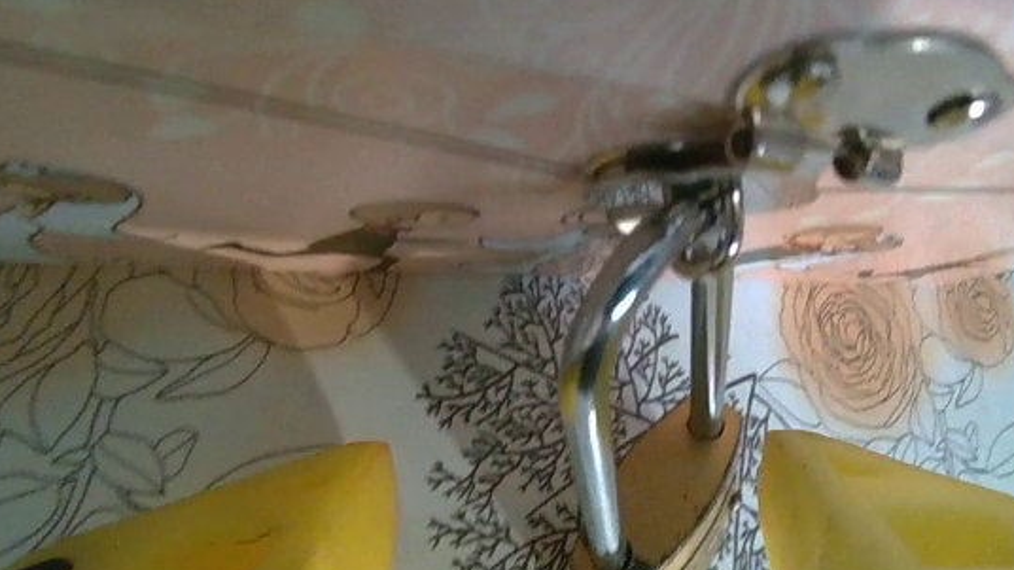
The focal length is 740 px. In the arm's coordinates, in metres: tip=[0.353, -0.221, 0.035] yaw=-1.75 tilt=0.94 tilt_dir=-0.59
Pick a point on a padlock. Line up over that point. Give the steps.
Padlock: at (663, 534)
Going straight down, the gripper lands at: (520, 478)
Offset right in the image ≈ 0.007 m
Offset up in the image ≈ -0.007 m
Image right, in the arm's axes = (cos(yaw), sin(yaw)) = (cos(-1.75), sin(-1.75)) = (-0.178, -0.984)
Image up, in the arm's axes = (-sin(yaw), cos(yaw)) = (0.984, -0.178)
Move = offset right × image right + offset up × image up = 0.007 × (-0.178, -0.984) + (-0.007) × (0.984, -0.178) = (-0.008, -0.006) m
New position = tip + move = (0.353, -0.221) + (-0.008, -0.006) = (0.345, -0.227) m
Distance to move = √((-0.008)² + (-0.006)²) = 0.010 m
Lined up already (within 0.02 m)? 0.010 < 0.02, so yes
